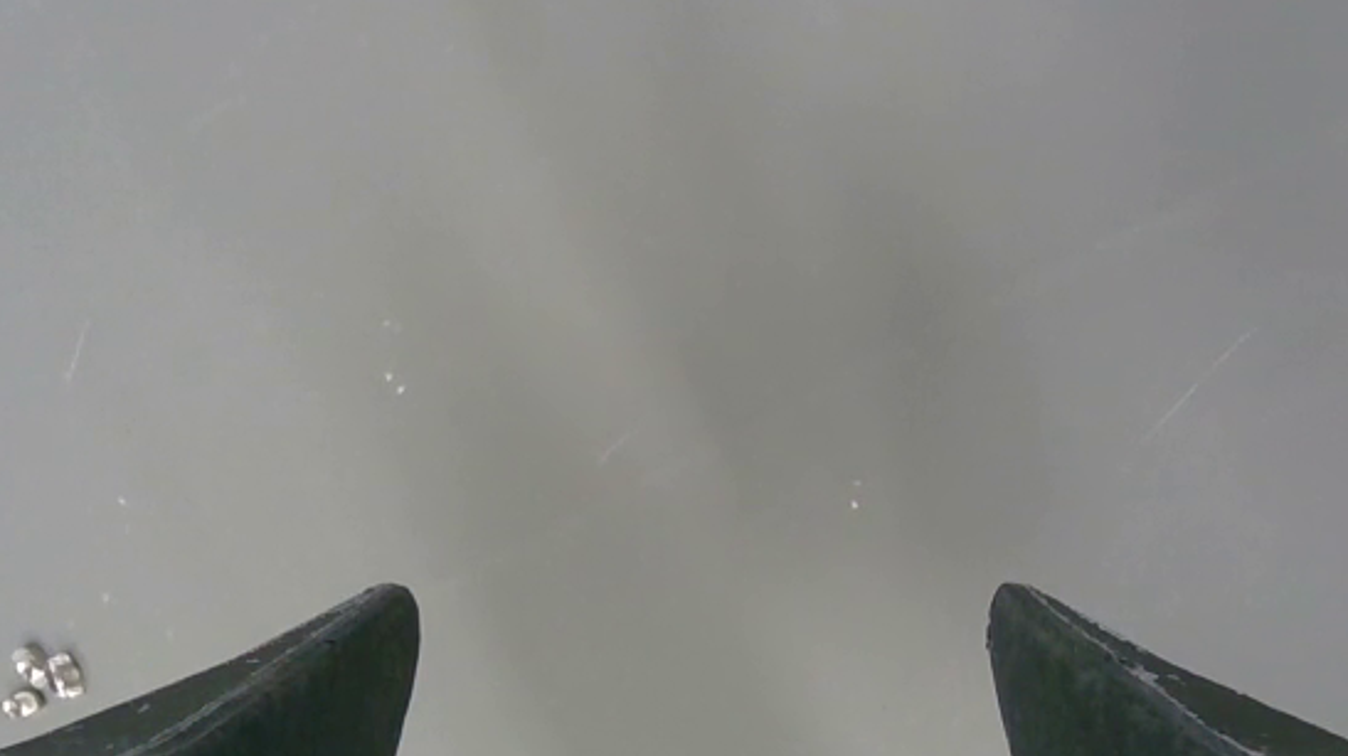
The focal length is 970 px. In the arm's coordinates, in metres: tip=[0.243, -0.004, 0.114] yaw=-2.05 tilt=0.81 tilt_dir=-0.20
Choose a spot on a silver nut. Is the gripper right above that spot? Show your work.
Silver nut: pixel (20, 705)
Going straight down, the gripper lands at: (820, 512)
Offset right in the image: about -0.280 m
Offset up in the image: about -0.080 m
Image right, in the arm's axes = (cos(yaw), sin(yaw)) = (cos(-2.05), sin(-2.05)) = (-0.461, -0.887)
Image up, in the arm's axes = (-sin(yaw), cos(yaw)) = (0.887, -0.461)
Move = offset right * image right + offset up * image up = -0.280 * (-0.461, -0.887) + (-0.080) * (0.887, -0.461) = (0.058, 0.285) m
New position = tip + move = (0.243, -0.004) + (0.058, 0.285) = (0.301, 0.281) m
Distance to move = sqrt(0.058^2 + 0.285^2) = 0.291 m
Lined up (within 0.02 m)? 0.291 >= 0.02, so no
